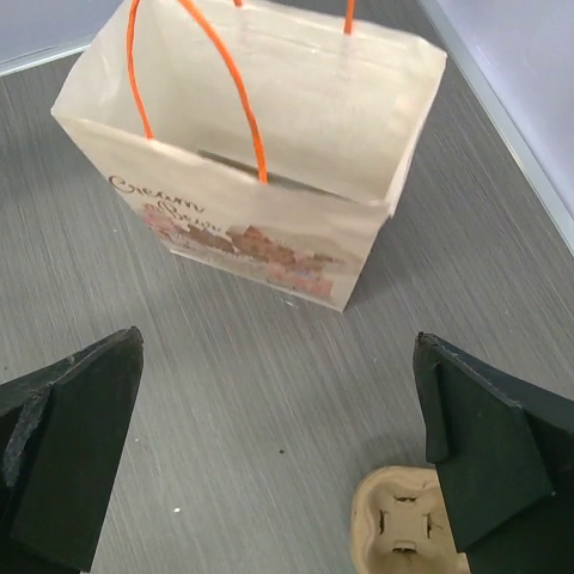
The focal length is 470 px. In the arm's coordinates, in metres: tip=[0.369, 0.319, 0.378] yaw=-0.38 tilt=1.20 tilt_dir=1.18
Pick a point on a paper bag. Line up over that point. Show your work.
Paper bag: at (339, 101)
Spot straight below the gripper: (272, 413)
Error right in the picture ~ 0.047 m
Error up in the picture ~ 0.212 m
Picture right, in the arm's axes = (cos(yaw), sin(yaw)) = (cos(-0.38), sin(-0.38)) = (0.929, -0.371)
Picture up, in the arm's axes = (-sin(yaw), cos(yaw)) = (0.371, 0.929)
Move = error right * picture right + error up * picture up = 0.047 * (0.929, -0.371) + 0.212 * (0.371, 0.929) = (0.122, 0.180) m
Goal = tip + move = (0.369, 0.319) + (0.122, 0.180) = (0.491, 0.499) m
Length of the move = sqrt(0.122**2 + 0.180**2) = 0.217 m
Lined up to begin with (within 0.02 m)? 0.217 >= 0.02, so no
